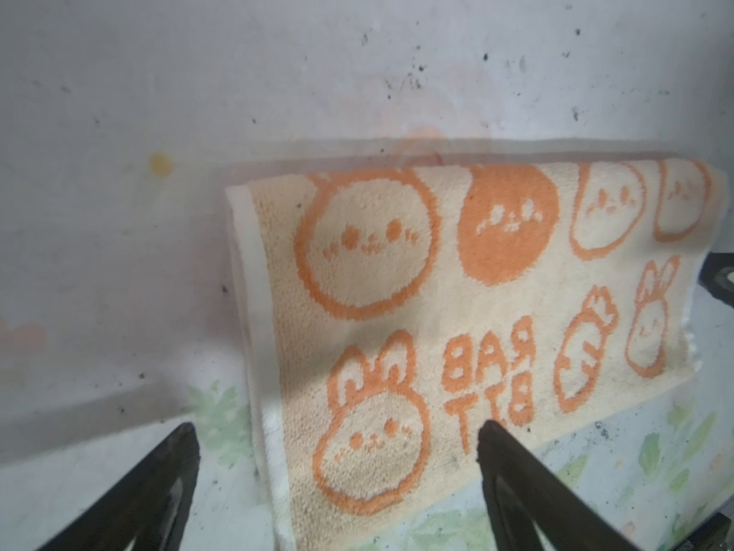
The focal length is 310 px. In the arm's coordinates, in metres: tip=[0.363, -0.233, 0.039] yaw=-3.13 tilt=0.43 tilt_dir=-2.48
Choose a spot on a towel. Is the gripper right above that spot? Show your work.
Towel: pixel (450, 297)
Where the gripper would land: (323, 413)
Gap right in the picture ≈ 0.050 m
Gap up in the picture ≈ 0.034 m
Picture right, in the arm's axes = (cos(yaw), sin(yaw)) = (cos(-3.13), sin(-3.13)) = (-1.000, -0.012)
Picture up, in the arm's axes = (-sin(yaw), cos(yaw)) = (0.012, -1.000)
Move = gap right * picture right + gap up * picture up = 0.050 * (-1.000, -0.012) + 0.034 * (0.012, -1.000) = (-0.050, -0.035) m
Target = tip + move = (0.363, -0.233) + (-0.050, -0.035) = (0.313, -0.268) m
Length of the move = sqrt((-0.050)^2 + (-0.035)^2) = 0.061 m
Lined up (within 0.02 m)? 0.061 >= 0.02, so no
